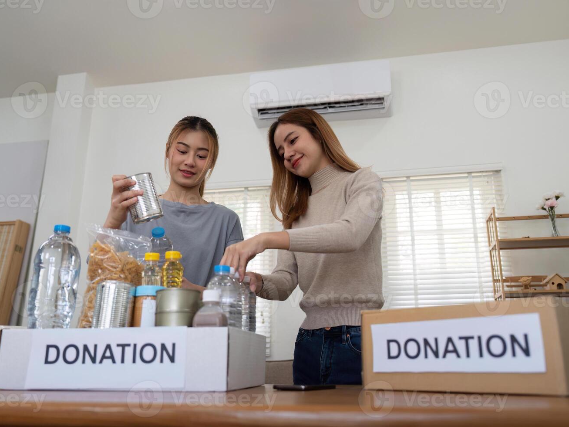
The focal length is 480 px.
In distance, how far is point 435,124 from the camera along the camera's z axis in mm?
3024

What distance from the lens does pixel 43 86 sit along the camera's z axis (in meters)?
3.54

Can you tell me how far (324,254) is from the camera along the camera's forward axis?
123cm

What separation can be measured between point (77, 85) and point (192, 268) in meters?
2.64

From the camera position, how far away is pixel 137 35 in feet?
9.81

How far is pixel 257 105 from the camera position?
3100mm

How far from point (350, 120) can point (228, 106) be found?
2.81 feet

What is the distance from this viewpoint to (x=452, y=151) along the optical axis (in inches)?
116

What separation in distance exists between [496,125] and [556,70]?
52 cm

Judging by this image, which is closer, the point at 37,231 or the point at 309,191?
the point at 309,191

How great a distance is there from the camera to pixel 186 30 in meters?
2.93

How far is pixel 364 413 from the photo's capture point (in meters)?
0.46

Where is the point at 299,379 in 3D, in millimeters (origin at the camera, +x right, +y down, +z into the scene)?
(39, 425, 1214)

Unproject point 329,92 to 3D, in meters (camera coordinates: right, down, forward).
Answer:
(0.29, -0.77, 3.03)

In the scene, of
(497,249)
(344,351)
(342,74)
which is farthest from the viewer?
(342,74)

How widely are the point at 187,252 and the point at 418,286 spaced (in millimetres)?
1889

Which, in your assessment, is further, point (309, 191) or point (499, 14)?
point (499, 14)

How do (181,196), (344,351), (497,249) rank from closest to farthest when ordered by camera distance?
(344,351), (181,196), (497,249)

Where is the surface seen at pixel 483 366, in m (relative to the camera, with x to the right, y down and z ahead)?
(0.24, 0.19, 0.57)

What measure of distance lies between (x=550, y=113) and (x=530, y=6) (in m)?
0.64

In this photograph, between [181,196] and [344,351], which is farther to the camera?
[181,196]

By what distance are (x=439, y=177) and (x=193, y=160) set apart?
202cm

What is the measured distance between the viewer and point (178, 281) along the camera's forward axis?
870 millimetres
